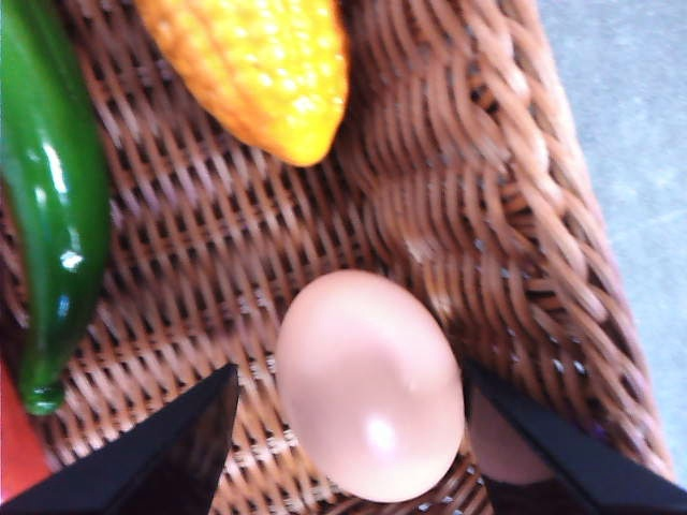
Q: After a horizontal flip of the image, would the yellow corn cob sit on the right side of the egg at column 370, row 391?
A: Yes
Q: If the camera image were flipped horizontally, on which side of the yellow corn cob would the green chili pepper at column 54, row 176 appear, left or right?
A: Right
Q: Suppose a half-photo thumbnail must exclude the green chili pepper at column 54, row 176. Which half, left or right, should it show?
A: Right
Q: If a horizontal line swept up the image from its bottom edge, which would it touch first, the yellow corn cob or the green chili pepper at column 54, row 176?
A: The green chili pepper
